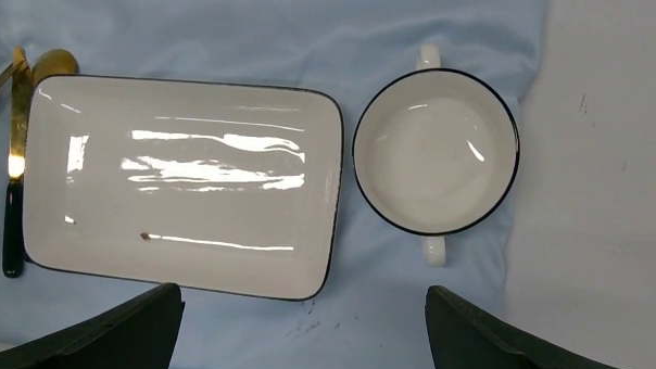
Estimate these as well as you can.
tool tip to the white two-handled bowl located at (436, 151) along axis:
7 in.
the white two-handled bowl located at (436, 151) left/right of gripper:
Right.
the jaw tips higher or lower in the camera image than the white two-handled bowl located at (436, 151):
Lower.
